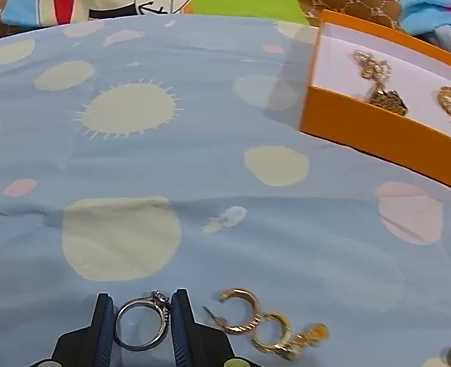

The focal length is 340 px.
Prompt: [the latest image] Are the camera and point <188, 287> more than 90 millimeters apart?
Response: Yes

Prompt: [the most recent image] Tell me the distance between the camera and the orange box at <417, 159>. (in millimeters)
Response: Maybe 188 millimeters.

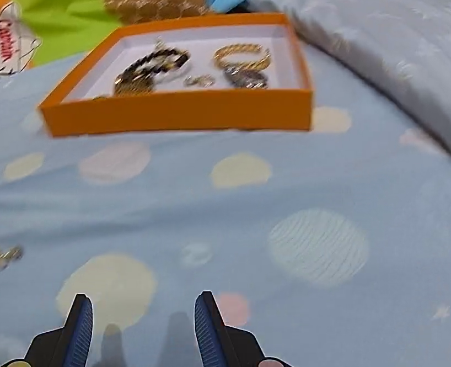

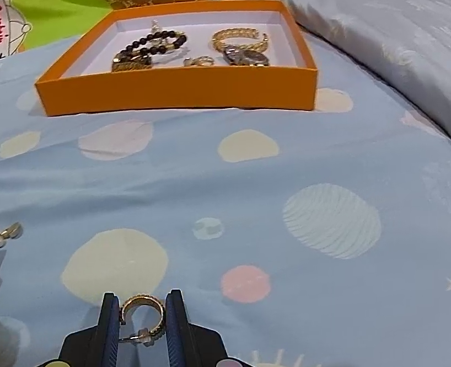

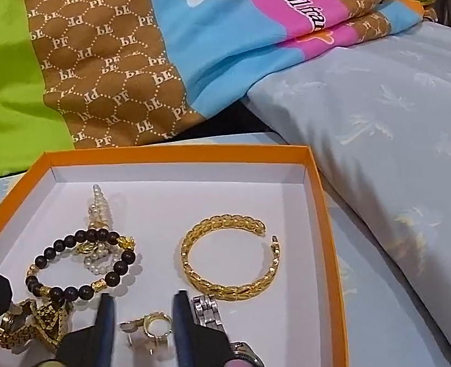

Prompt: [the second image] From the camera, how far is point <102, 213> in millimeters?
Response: Roughly 188 millimeters.

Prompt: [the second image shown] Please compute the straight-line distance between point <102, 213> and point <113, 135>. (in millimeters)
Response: Around 83 millimeters.

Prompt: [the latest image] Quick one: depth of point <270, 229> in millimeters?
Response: Somewhere near 211 millimeters.

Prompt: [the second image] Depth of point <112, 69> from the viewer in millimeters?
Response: I'd say 352 millimeters.

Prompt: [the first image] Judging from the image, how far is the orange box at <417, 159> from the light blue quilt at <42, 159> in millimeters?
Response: Somewhere around 225 millimeters.

